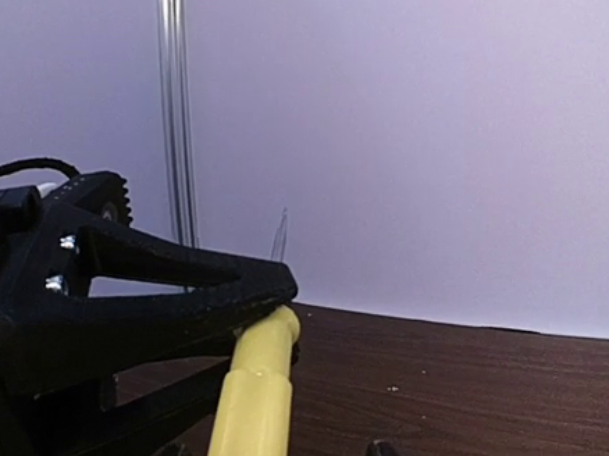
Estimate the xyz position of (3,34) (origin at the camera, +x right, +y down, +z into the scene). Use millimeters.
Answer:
(-350, -227, 440)

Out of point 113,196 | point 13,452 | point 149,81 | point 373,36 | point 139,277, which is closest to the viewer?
point 13,452

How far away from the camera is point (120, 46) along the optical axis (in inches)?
24.47

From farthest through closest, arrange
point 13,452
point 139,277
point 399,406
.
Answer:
point 399,406, point 139,277, point 13,452

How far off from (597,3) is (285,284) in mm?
584

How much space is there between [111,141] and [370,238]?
395mm

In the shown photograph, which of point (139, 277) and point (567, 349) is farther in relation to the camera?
point (567, 349)

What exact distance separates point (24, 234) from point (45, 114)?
491 mm

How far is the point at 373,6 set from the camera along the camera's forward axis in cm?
58.9

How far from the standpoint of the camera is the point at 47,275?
0.099m

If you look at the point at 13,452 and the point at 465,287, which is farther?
the point at 465,287

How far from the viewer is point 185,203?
2.537ft

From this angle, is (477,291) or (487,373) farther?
(477,291)

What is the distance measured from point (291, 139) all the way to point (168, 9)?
30.6 cm

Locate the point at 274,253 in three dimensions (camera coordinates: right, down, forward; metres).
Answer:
(-0.046, 0.040, 0.734)

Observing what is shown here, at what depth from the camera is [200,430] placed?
40.7 cm

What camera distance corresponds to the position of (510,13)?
518 mm

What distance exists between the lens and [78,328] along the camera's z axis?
0.287 ft

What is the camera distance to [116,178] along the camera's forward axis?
0.198 meters

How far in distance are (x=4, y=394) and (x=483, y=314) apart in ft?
2.028

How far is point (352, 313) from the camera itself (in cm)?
66.3

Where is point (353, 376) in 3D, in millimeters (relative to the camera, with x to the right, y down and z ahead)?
(55, 161, 498)

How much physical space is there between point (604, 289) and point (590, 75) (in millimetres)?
273
